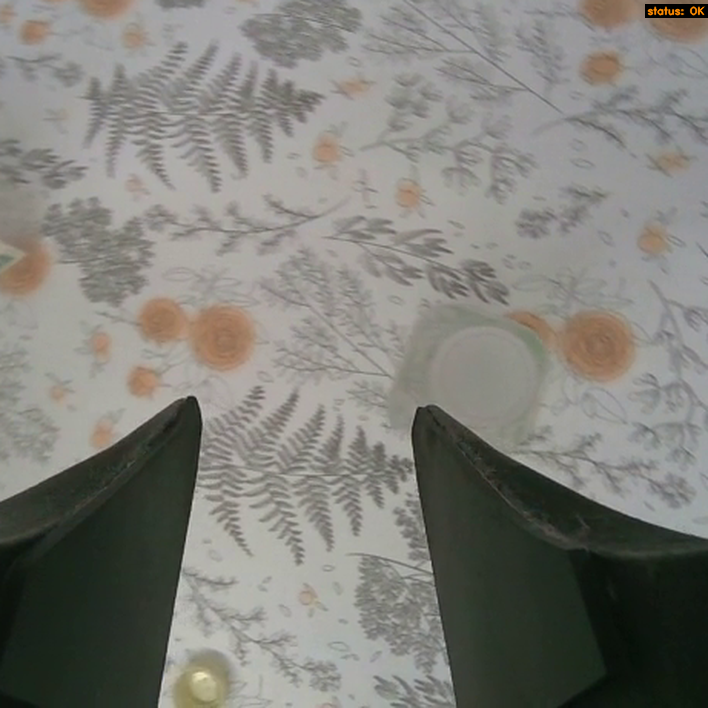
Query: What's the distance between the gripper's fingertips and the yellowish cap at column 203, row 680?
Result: 10.9 inches
